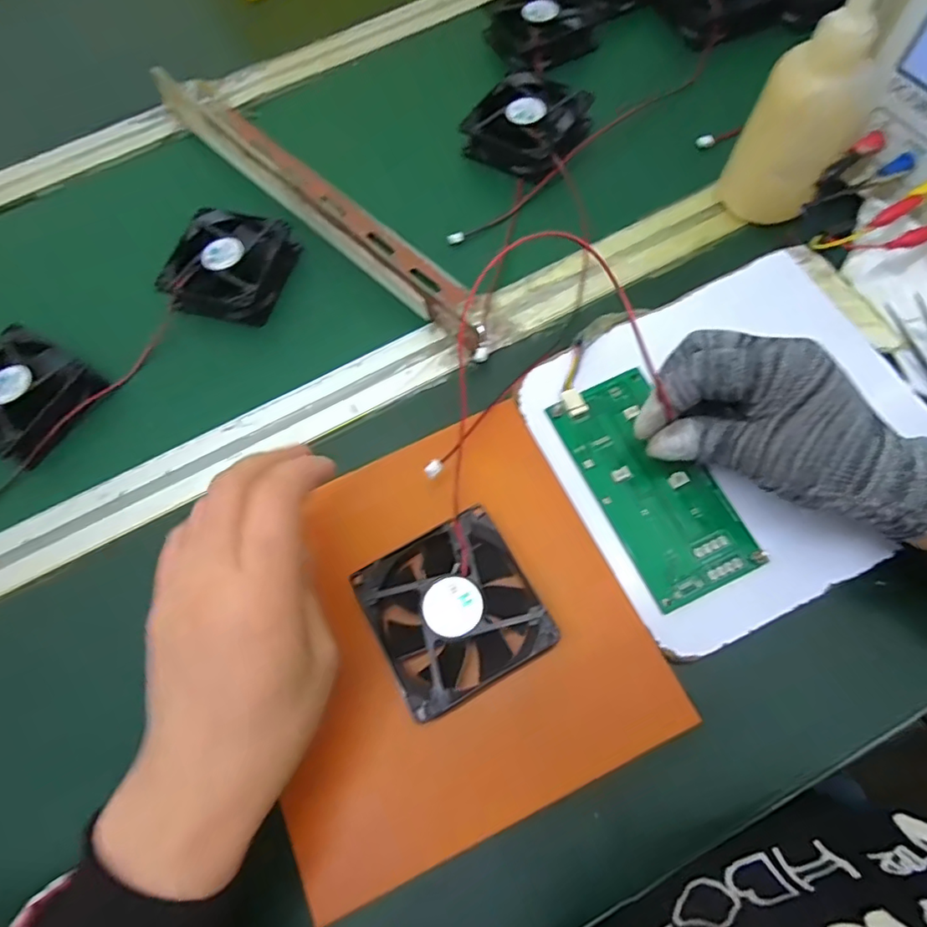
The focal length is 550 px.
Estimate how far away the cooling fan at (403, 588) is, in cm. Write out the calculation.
Endpoints: (383, 653), (523, 573)
Real size ≈ 8.3 cm
Apparent size = sqrt((523 - 383)^2 + (653 - 573)^2) = 161 px
Distance from the camera = focal length * real size / apparent size = 550 * 8.3 / 161 = 28.4 cm
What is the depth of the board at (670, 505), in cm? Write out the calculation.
Endpoints: (597, 384), (716, 588)
Real size ≈ 13.6 cm
Apparent size = sqrt((716 - 597)^2 + (588 - 384)^2) = 236 px
Distance from the camera = focal length * real size / apparent size = 550 * 13.6 / 236 = 31.7 cm
